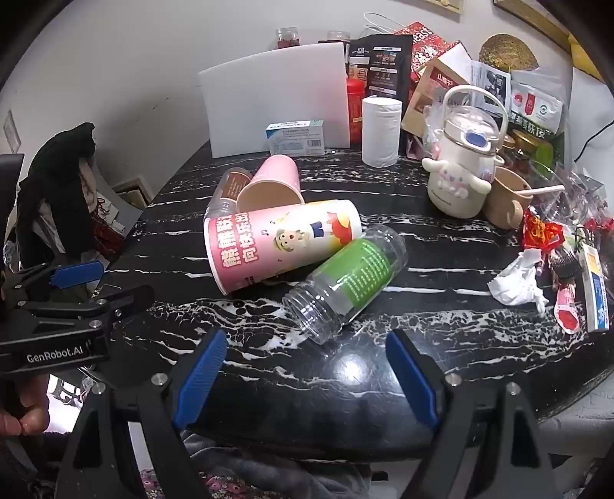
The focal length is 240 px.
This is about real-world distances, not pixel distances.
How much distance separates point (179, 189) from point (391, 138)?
47.0 cm

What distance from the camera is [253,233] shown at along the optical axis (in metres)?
0.23

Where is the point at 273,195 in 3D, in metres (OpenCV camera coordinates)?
(-0.039, -0.086, 0.282)

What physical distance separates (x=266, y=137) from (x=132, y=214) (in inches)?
31.00

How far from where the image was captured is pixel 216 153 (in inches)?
21.18

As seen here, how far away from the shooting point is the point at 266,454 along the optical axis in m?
0.17

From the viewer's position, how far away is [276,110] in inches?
17.35

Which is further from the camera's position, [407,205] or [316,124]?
[316,124]

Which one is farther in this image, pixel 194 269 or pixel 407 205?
pixel 407 205

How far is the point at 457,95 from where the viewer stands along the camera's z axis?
12.63 inches

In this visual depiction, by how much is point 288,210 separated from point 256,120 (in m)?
0.37

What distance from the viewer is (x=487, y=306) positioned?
0.22 m

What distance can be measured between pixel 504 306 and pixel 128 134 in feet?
4.11

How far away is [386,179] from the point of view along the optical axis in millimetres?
391

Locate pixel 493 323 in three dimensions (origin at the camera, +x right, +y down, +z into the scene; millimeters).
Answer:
(219, 69, 203)

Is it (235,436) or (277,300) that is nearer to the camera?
(235,436)

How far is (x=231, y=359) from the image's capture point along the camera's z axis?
22.4cm
